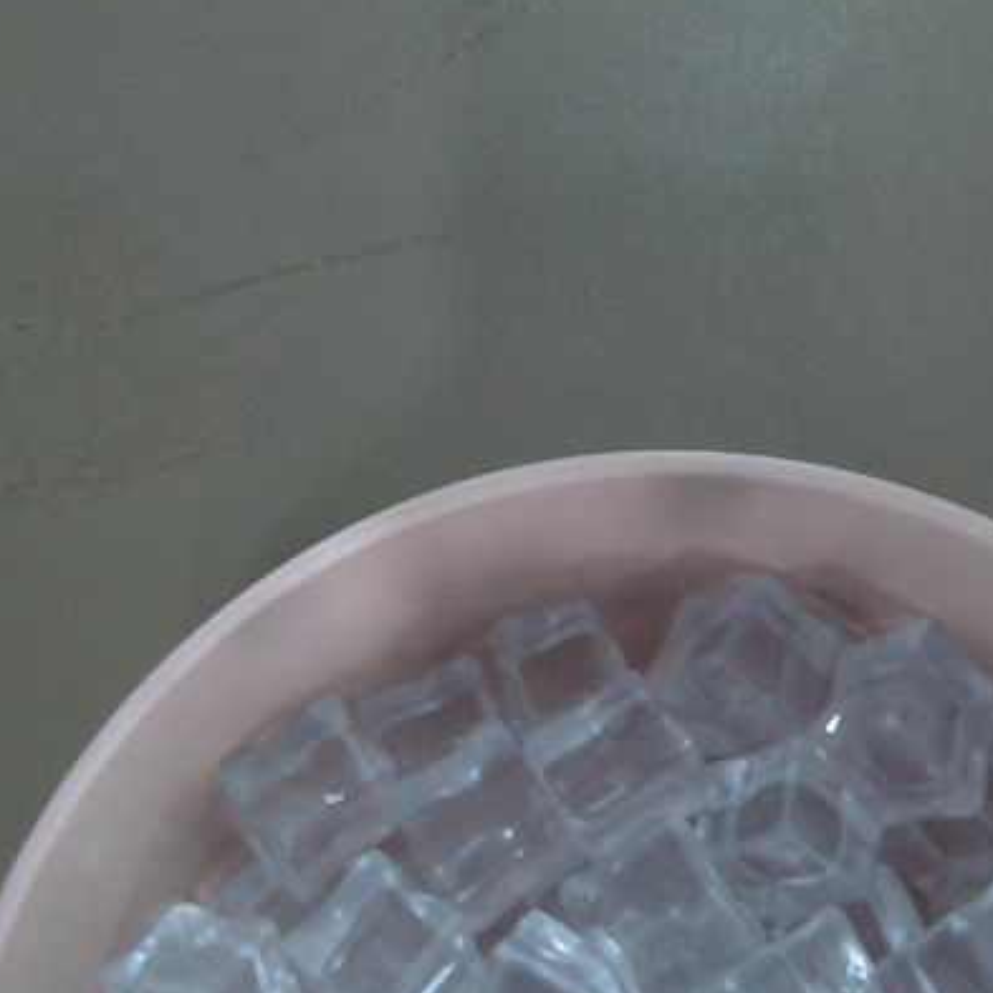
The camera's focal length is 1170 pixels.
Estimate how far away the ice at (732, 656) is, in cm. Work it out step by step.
True size ~ 2.9 cm
Edge pixels: (680, 609), (810, 725)
Size in the image = sqrt((810 - 680)**2 + (725 - 609)**2) = 174 px
Depth = focal length * true size / size in the image = 1170 * 2.9 / 174 = 19.5 cm
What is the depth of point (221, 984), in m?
0.188
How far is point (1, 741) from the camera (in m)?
0.270
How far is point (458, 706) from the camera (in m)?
0.206
